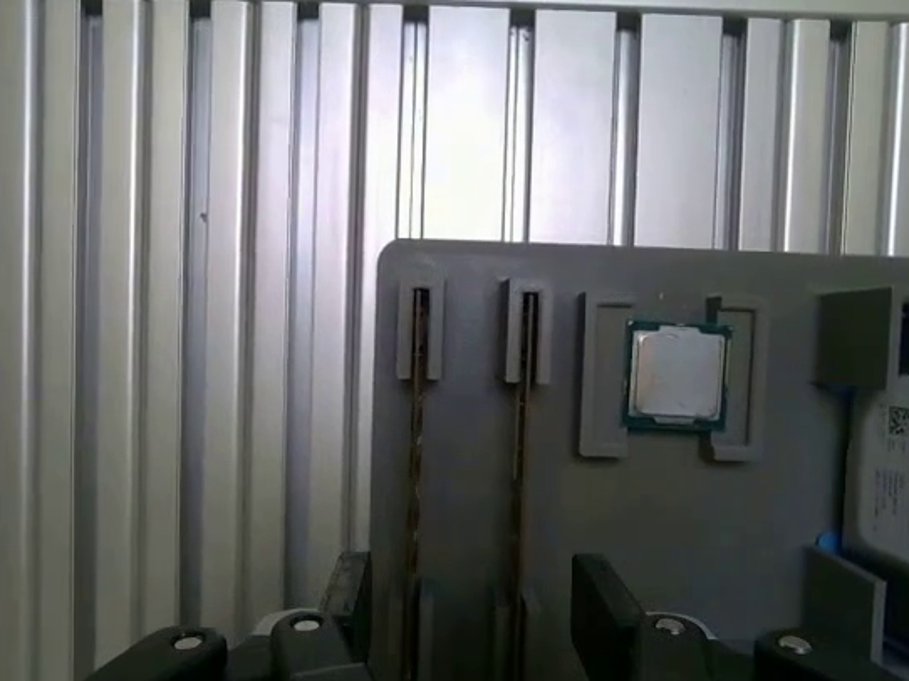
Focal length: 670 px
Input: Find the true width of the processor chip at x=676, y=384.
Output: About 33 mm, judging by the image.
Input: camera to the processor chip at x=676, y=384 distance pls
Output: The depth is 227 mm.
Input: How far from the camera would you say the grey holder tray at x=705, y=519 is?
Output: Close to 240 mm.
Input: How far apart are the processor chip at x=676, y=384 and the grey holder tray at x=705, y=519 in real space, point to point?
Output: It comes to 53 mm.
